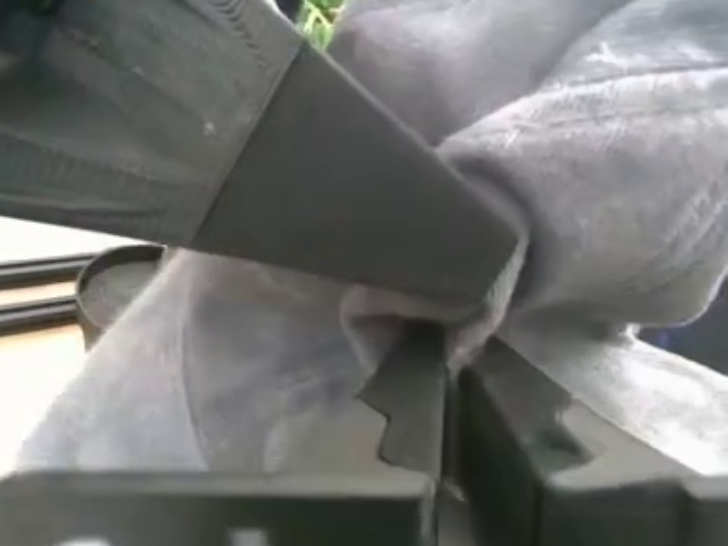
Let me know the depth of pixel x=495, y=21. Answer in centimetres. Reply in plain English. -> Roughly 10.1 cm.
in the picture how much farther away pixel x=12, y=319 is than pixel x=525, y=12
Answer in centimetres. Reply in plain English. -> Depth difference is 44.5 cm.
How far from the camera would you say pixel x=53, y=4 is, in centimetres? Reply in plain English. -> Pixel x=53, y=4 sits about 7.5 cm away.
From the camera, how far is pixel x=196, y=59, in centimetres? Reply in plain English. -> 8.0 cm from the camera.
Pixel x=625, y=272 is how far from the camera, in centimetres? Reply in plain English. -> Depth: 10.3 cm.
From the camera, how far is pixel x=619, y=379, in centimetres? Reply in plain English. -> 11.7 cm or so.
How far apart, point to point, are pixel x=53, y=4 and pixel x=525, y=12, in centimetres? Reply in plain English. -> Approximately 7.1 cm.
